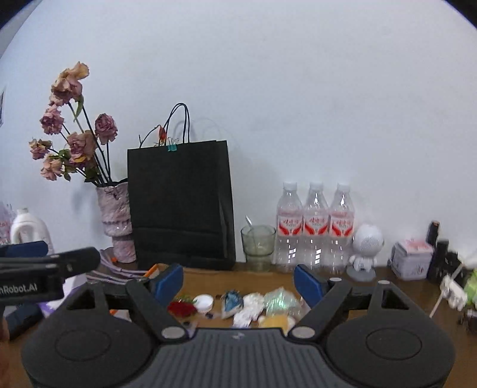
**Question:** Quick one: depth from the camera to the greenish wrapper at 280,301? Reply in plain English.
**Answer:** The estimated depth of the greenish wrapper at 280,301 from the camera is 36.6 cm.

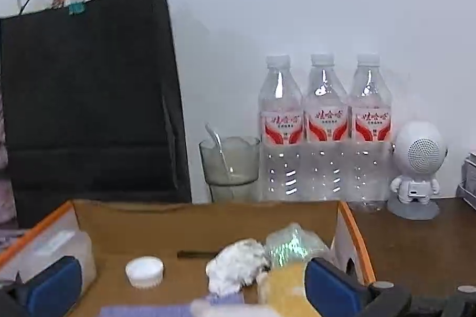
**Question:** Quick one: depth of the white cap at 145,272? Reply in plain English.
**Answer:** The estimated depth of the white cap at 145,272 from the camera is 40.7 cm.

